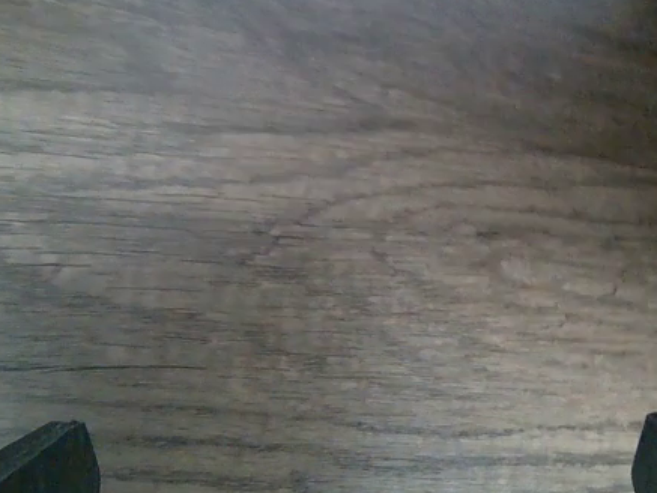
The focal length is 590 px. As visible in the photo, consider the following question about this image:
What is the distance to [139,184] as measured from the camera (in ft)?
0.59

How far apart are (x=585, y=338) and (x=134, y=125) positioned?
0.17 metres

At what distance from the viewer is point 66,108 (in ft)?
0.60

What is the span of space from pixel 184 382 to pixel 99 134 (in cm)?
8.0

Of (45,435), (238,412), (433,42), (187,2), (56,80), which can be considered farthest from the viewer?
(433,42)

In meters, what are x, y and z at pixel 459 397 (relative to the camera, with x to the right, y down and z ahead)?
(0.040, 0.047, 0.180)

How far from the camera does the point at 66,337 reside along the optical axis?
0.526 ft

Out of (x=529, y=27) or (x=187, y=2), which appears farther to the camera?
(x=529, y=27)

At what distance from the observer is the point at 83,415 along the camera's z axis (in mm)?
155

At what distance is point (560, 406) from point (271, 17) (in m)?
0.17

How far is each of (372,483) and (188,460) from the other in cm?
5.1

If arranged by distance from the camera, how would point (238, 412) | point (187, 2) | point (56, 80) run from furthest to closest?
point (187, 2), point (56, 80), point (238, 412)

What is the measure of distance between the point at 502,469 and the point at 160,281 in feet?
0.38

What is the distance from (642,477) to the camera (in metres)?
0.09

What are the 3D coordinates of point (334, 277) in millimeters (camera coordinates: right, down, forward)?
(2, 10, 184)

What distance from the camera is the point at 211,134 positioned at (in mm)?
191

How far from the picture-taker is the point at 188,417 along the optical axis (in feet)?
0.53

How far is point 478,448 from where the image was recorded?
0.18m

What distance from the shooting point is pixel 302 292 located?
180mm

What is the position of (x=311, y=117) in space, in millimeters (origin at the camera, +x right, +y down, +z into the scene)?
(-6, -44, 203)

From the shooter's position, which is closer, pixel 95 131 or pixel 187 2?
pixel 95 131

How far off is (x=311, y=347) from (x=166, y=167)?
0.07 metres

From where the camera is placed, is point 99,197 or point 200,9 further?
point 200,9
